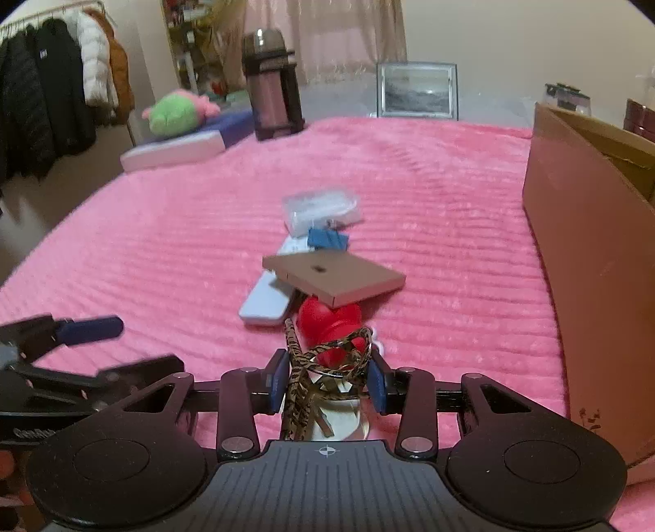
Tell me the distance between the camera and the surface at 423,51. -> approximately 956mm
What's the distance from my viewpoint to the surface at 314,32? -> approximately 1548mm
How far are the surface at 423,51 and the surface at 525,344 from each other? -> approximately 1287mm
